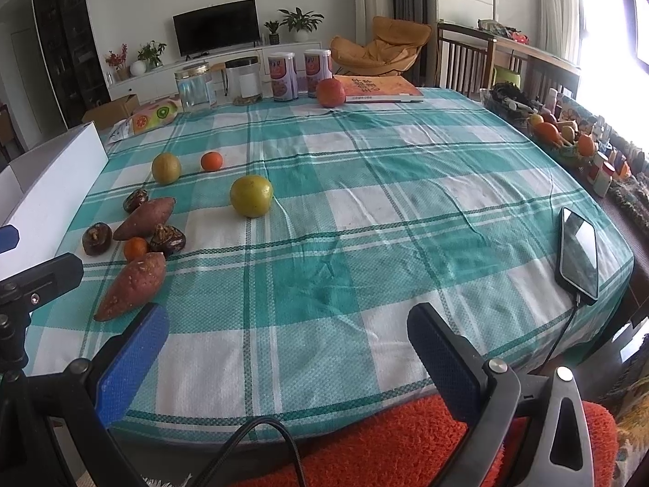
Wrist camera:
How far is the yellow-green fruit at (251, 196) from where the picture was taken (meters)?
0.310 meters
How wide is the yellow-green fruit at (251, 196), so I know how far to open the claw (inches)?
2.0 inches
